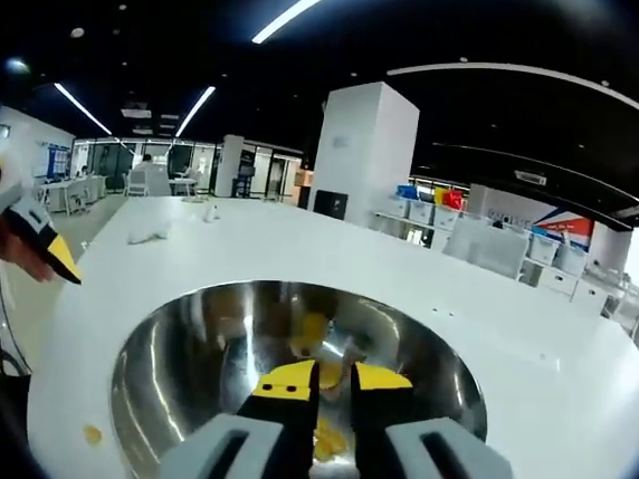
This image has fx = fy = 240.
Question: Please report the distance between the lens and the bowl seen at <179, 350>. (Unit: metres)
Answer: 0.127 metres

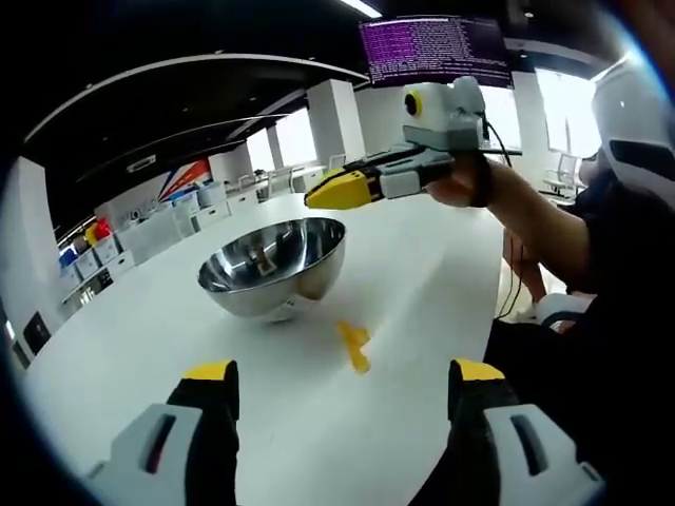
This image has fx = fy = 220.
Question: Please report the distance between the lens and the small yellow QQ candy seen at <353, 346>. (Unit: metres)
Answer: 0.219 metres

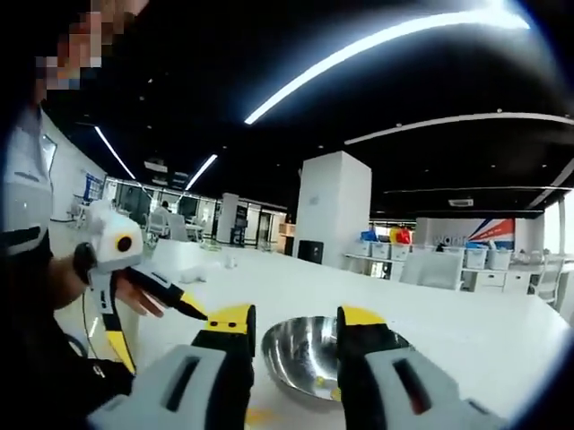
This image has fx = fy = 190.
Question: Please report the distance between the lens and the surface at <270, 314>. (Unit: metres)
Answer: 0.452 metres

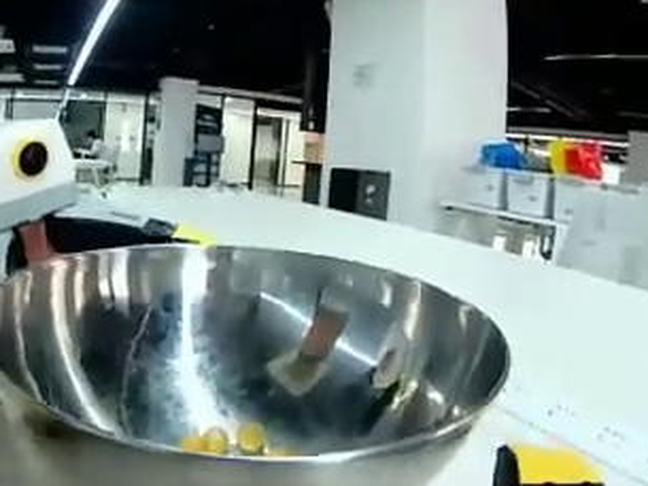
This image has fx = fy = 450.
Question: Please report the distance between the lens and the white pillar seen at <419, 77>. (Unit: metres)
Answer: 2.722 metres

